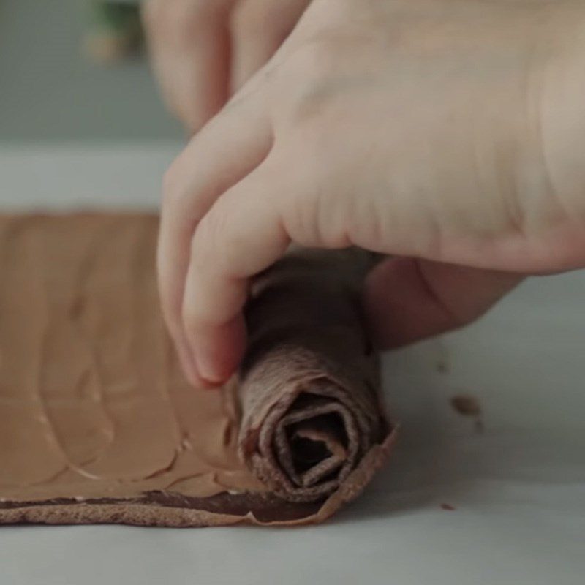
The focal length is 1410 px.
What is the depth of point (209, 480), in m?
0.399
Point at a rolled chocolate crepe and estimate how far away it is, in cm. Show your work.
Position in the image: (308, 374)
Endpoints: (302, 499), (315, 251)
Size in the image = √((315 - 302)² + (499 - 251)²) = 248 px
True size ≈ 7.0 cm
Distance = focal length · true size / size in the image = 1410 · 7.0 / 248 = 39.8 cm
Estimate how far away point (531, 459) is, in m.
0.424
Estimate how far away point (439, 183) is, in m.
0.333
